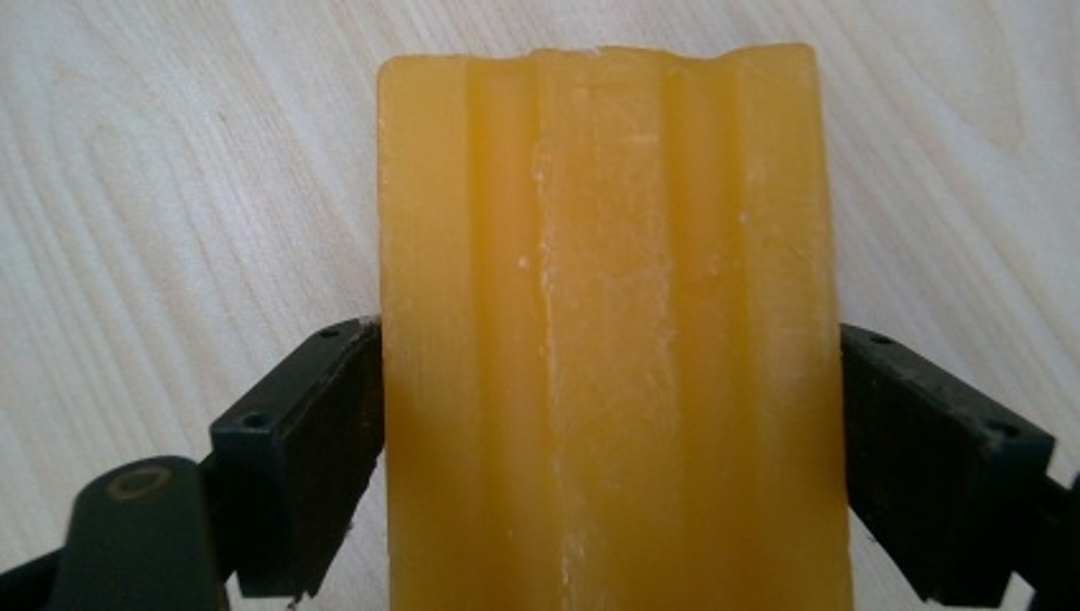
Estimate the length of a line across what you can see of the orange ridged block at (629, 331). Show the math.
Physical size ≈ 6.4 cm
Edges: (383, 338), (836, 326)
Size in pixels = √((836 − 383)² + (338 − 326)²) = 453 px
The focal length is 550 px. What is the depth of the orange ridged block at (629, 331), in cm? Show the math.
Depth = focal length × physical size / size in pixels = 550 × 6.4 / 453 = 7.8 cm
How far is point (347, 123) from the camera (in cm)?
11.4
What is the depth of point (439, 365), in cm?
8.8
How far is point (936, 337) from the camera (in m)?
0.12
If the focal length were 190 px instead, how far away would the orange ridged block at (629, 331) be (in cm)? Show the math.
Depth = focal length × physical size / size in pixels = 190 × 6.4 / 453 = 2.7 cm
